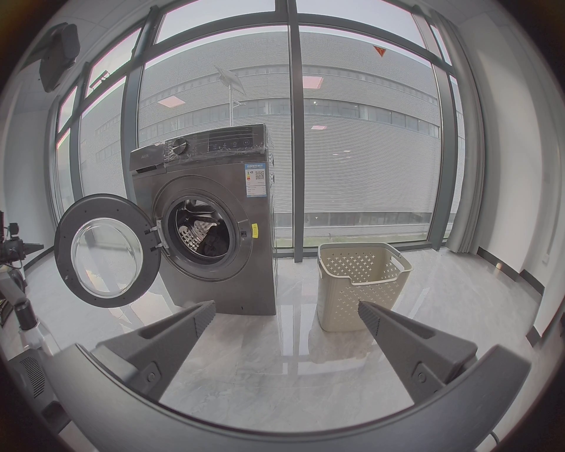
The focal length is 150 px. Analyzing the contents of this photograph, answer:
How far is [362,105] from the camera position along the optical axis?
2.791 ft

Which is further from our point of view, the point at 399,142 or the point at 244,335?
the point at 399,142

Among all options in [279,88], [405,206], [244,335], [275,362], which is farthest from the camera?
[405,206]

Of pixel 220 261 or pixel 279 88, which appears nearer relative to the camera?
pixel 220 261

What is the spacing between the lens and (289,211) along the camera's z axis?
1176 millimetres

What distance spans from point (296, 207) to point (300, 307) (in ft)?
2.048

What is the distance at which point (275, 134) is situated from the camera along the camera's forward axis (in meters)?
0.995

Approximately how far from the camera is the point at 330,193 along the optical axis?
1.092 metres

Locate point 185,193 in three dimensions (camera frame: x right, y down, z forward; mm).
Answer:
(-358, -119, 495)

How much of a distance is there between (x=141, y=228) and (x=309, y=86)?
1.247 metres

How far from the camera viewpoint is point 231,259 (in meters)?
0.585

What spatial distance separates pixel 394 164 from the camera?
1.013 metres

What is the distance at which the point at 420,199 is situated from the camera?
1120 millimetres

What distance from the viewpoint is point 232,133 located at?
42.5 centimetres

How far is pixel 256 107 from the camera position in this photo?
0.921m

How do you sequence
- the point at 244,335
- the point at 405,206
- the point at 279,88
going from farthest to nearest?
the point at 405,206
the point at 279,88
the point at 244,335

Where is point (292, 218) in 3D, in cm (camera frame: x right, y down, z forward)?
(6.9, -5.5, 119.3)

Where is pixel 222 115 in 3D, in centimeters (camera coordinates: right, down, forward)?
(-44.8, -81.1, 93.3)

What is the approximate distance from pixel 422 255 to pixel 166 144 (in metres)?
1.971

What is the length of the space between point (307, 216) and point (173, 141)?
95.7 cm

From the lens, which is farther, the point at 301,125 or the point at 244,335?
the point at 301,125

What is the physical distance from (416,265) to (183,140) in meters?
1.687

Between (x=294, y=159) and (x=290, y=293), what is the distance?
0.826m
